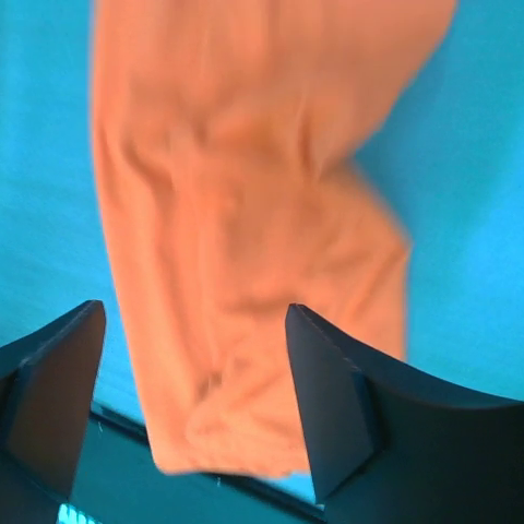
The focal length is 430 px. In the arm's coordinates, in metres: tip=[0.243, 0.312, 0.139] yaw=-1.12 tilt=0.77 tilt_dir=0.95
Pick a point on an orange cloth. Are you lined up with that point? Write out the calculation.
Orange cloth: pixel (234, 108)
Spot straight below the gripper: (280, 252)
Error right in the image: about -0.030 m
Error up in the image: about 0.083 m
Image right, in the arm's axes = (cos(yaw), sin(yaw)) = (cos(-1.12), sin(-1.12)) = (0.436, -0.900)
Image up, in the arm's axes = (-sin(yaw), cos(yaw)) = (0.900, 0.436)
Move = error right * image right + error up * image up = -0.030 * (0.436, -0.900) + 0.083 * (0.900, 0.436) = (0.062, 0.063) m
Goal = tip + move = (0.243, 0.312) + (0.062, 0.063) = (0.305, 0.375) m
Length of the move = sqrt(0.062^2 + 0.063^2) = 0.088 m
Lined up (within 0.02 m)? 0.088 >= 0.02, so no
